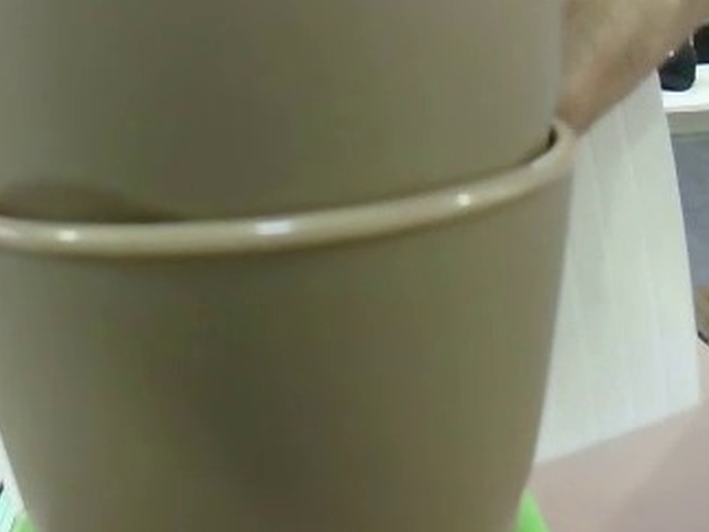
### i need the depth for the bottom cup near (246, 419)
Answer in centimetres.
6.6cm

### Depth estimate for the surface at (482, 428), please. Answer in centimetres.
7.7cm

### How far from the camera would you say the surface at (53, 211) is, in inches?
2.4in

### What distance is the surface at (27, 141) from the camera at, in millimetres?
58mm

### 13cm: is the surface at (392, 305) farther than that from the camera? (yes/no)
no

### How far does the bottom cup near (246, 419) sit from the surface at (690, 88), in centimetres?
216.5cm

